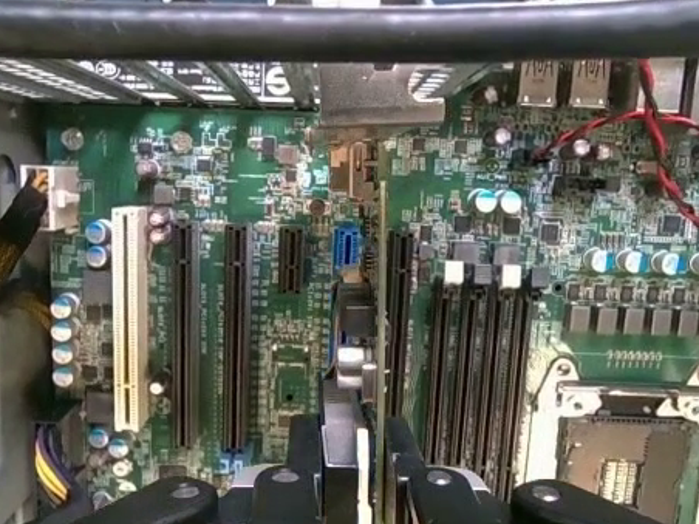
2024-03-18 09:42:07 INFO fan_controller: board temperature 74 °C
[request] Pixel 27,217 closer than pixel 311,442? Reply YES or NO.
[reply] NO.
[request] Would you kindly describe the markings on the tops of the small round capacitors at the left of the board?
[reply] Their silvery tops are each marked with a patch of blue.
[request] What depth does the camera see pixel 421,155 at in cm? Digits only.
[reply] 23.3
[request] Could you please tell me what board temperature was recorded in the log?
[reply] The recorded board temperature was 74 °C.
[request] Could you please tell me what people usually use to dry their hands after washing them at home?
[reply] A towel
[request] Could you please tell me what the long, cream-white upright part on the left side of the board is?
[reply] An expansion slot
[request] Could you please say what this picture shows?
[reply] A gripper is reaching down over a green computer motherboard inside a case, holding a thin board upright among the slots and wires.
